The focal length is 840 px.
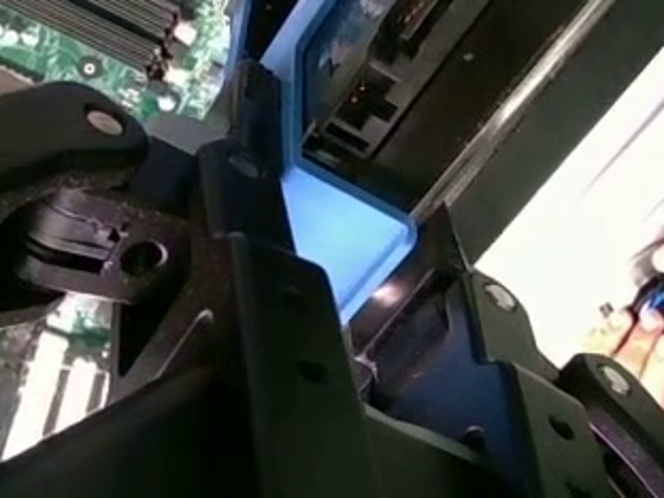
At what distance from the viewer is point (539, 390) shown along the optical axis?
0.342 ft

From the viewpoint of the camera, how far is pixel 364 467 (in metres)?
0.077

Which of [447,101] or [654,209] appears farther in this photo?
[654,209]

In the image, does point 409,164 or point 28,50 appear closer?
point 409,164

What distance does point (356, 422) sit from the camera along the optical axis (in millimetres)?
81

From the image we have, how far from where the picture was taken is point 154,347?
0.105 meters

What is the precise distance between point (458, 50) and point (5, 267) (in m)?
0.076

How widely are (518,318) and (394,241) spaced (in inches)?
0.92

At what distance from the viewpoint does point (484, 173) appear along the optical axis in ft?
0.784

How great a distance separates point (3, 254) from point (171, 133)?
0.115 ft

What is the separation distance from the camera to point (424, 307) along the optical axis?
134mm

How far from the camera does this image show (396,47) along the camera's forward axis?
0.134m

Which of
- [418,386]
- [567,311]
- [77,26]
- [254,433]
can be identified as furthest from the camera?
[567,311]

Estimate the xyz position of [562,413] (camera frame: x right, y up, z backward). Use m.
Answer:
(0.027, -0.019, -0.103)

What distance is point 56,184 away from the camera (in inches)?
3.80

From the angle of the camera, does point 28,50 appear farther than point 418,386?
Yes

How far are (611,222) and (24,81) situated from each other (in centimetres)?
31.5

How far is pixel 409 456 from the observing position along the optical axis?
91 millimetres

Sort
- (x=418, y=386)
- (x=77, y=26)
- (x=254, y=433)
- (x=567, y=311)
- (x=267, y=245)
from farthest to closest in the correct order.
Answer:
(x=567, y=311)
(x=77, y=26)
(x=418, y=386)
(x=267, y=245)
(x=254, y=433)

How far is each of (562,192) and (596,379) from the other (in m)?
0.348

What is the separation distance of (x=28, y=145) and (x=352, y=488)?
0.053 metres

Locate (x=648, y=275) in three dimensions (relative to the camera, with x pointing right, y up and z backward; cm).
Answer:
(17.3, -1.4, -47.9)

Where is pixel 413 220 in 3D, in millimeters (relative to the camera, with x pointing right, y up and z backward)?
(13, 5, -141)
